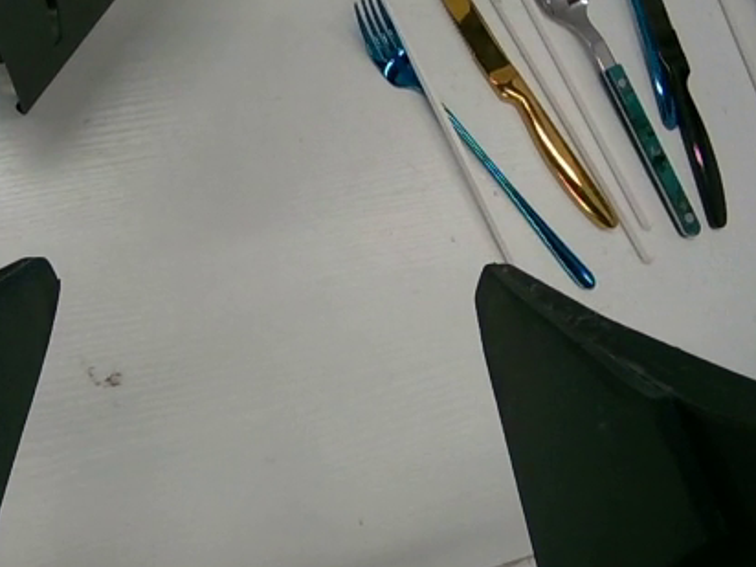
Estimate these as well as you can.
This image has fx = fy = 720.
(1) If this photo were printed on clear film and viewed from the back, would the blue fork at [382, 41] be on the right or left of the gold knife at [509, 83]?
Solution: Right
(2) In pixel coordinates, is x of the blue fork at [382, 41] minus x of the gold knife at [509, 83] positive or negative?
Solution: Negative
